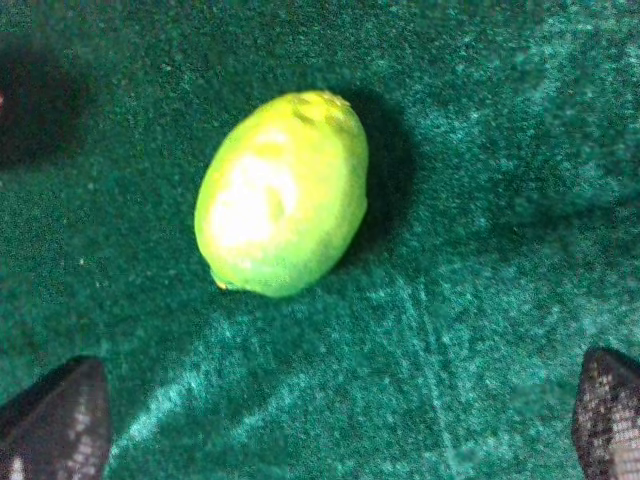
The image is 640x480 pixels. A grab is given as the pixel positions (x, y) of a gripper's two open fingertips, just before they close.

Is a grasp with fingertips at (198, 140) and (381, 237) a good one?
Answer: Yes

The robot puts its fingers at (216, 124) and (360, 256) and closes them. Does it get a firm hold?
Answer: Yes

